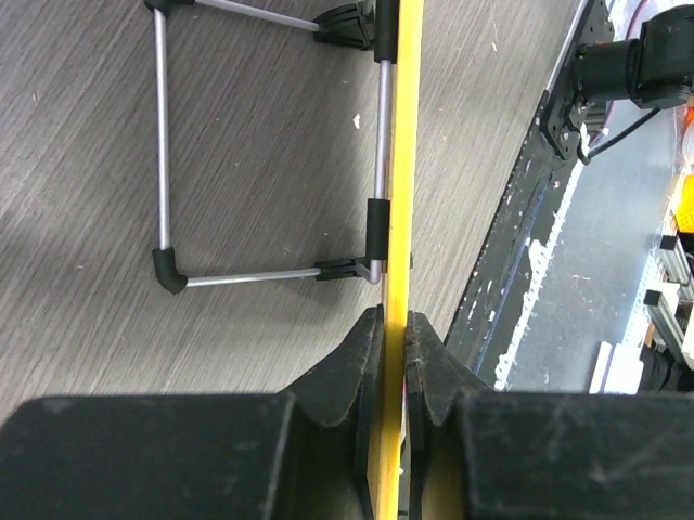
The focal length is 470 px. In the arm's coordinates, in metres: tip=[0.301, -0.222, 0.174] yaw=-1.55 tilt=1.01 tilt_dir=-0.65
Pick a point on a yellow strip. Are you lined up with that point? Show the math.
Yellow strip: pixel (400, 251)
Spot straight below the gripper: (194, 266)
Gap right in the picture: about -0.013 m (measured parallel to the ground, though from here the point appears right of the landing spot)
Gap up in the picture: about 0.024 m
Picture right, in the arm's axes = (cos(yaw), sin(yaw)) = (cos(-1.55), sin(-1.55)) = (0.021, -1.000)
Picture up, in the arm's axes = (-sin(yaw), cos(yaw)) = (1.000, 0.021)
Move = gap right * picture right + gap up * picture up = -0.013 * (0.021, -1.000) + 0.024 * (1.000, 0.021) = (0.024, 0.014) m
Goal = tip + move = (0.301, -0.222) + (0.024, 0.014) = (0.325, -0.208) m
Distance to move = sqrt(0.024^2 + 0.014^2) = 0.028 m
Lined up (within 0.02 m)? 0.028 >= 0.02, so no
